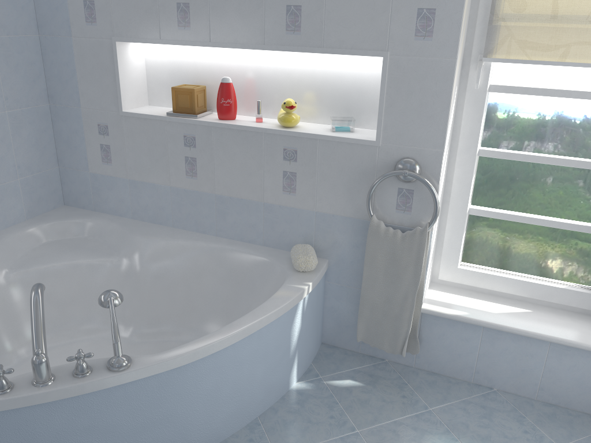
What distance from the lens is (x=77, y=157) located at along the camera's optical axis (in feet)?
8.78

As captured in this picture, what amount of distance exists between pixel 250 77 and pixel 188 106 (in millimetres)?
313

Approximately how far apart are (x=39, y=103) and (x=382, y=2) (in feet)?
5.80

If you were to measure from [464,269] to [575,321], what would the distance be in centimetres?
47

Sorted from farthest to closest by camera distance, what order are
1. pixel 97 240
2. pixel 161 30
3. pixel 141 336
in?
pixel 97 240
pixel 141 336
pixel 161 30

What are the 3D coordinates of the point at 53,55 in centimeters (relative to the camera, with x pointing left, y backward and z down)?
(118, -251, -82)

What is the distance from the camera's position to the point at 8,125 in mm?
2435

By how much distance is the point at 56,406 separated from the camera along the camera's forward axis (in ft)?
4.91

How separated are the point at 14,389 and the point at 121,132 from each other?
139cm

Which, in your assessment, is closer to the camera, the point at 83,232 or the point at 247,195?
the point at 247,195

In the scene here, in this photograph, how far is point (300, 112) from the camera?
2313mm

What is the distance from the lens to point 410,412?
6.71ft

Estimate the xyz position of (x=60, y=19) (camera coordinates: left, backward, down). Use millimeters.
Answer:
(1112, -2420, -957)

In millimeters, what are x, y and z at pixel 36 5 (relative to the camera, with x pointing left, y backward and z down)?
(1237, -2447, -1033)

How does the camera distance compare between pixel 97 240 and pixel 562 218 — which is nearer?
pixel 562 218

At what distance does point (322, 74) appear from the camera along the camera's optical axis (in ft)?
7.27

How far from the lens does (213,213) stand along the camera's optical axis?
2455 mm

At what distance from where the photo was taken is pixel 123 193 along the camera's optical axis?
263 centimetres

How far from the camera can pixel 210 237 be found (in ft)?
8.15

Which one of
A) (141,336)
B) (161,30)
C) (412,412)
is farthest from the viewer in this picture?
(141,336)

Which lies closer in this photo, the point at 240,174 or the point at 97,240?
the point at 240,174

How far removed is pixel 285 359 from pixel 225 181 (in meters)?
0.85

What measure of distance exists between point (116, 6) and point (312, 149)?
110cm
